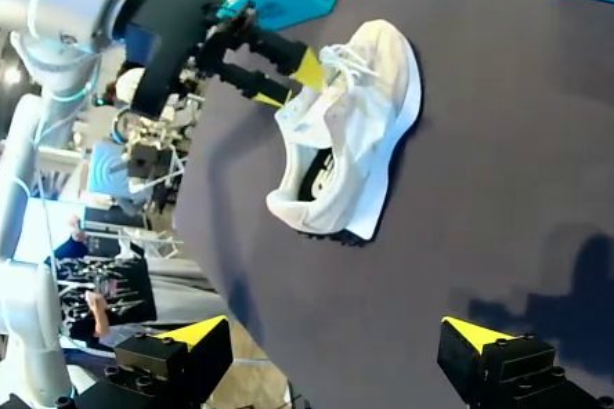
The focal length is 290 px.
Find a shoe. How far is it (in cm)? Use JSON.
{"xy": [342, 131], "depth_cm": 26.9}
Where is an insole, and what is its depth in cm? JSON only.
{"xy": [318, 177], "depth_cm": 31.4}
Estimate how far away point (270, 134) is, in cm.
53.8
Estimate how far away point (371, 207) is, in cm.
31.4
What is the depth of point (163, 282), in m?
1.32
